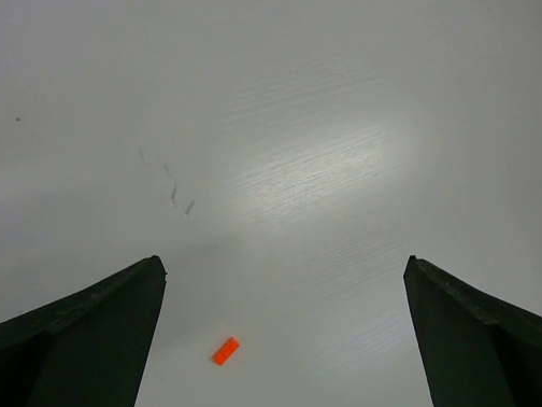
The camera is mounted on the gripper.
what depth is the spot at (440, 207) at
It's about 16.0 inches away.
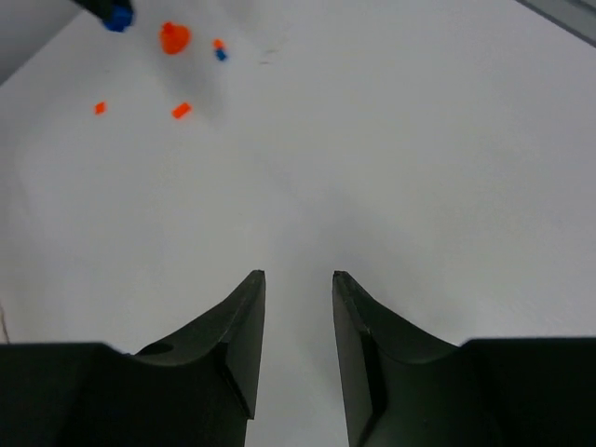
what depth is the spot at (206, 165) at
It's about 17.1 inches away.
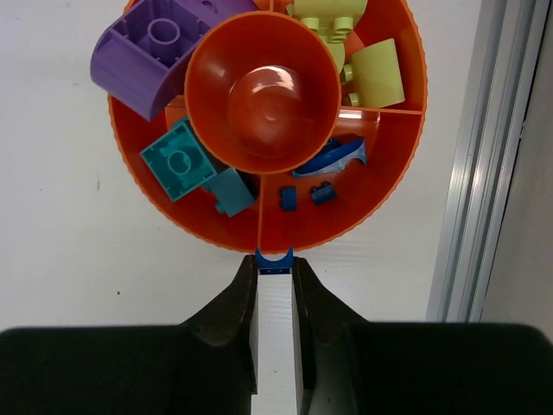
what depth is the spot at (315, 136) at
It's about 6.6 inches away.
